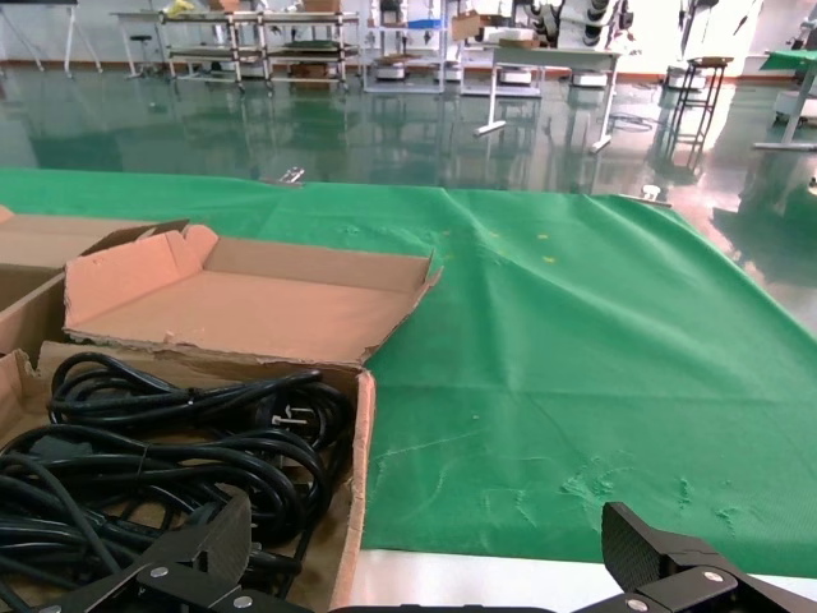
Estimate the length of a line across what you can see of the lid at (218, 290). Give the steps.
Actual size: about 26.6 cm
Edge pixels: (67, 277), (414, 308)
Size in pixels = sqrt((414 - 67)^2 + (308 - 277)^2) = 348 px
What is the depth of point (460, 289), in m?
0.48
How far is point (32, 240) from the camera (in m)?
0.55
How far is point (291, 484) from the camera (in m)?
0.25
